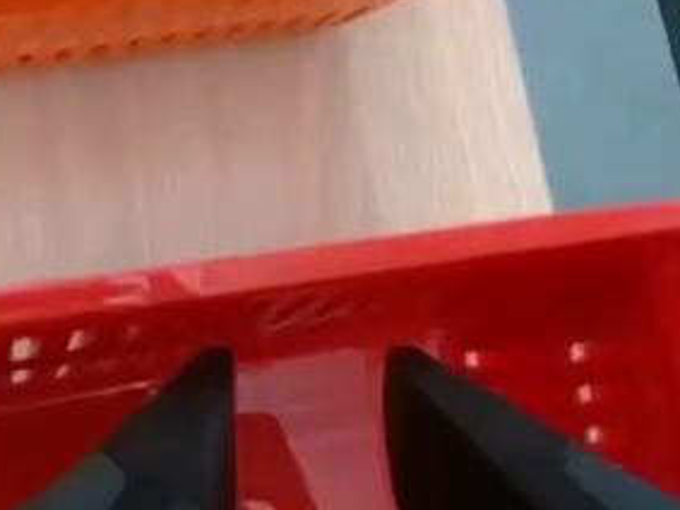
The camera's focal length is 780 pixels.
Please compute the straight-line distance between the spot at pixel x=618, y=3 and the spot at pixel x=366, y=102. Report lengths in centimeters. Around 124.7 cm, point to point.
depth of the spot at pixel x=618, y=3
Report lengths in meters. Estimated at 1.385 m.
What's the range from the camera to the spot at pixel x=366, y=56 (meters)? 0.283 m, roughly.
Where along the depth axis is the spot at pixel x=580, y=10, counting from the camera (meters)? It's roughly 1.352 m from the lens.
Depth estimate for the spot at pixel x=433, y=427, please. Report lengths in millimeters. 88 mm.
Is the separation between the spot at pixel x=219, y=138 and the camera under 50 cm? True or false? true
